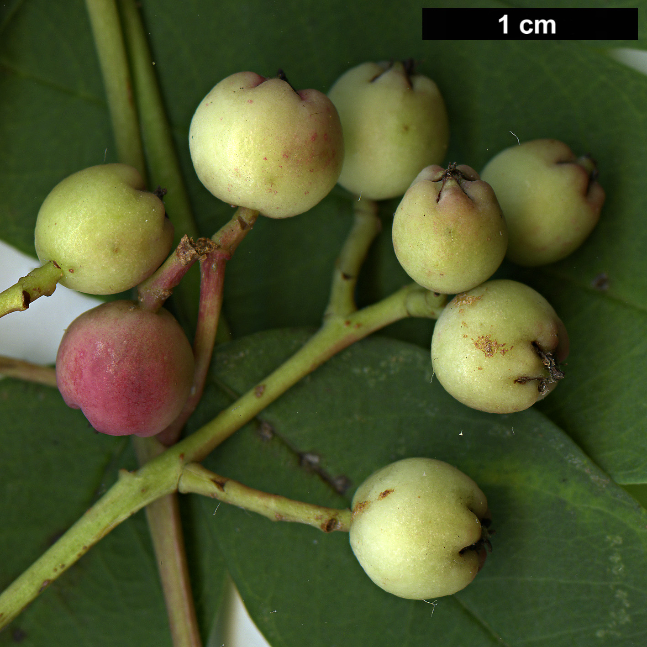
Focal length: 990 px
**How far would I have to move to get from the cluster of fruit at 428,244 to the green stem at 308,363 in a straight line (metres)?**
about 0.010 m

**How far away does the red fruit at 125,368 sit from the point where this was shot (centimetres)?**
about 4.5 cm

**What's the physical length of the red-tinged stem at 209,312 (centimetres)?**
about 1.2 cm

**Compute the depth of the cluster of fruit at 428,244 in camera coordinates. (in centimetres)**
about 4.4 cm

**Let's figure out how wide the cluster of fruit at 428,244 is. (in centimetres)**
about 2.4 cm

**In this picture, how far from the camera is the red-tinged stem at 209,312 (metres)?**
about 0.048 m

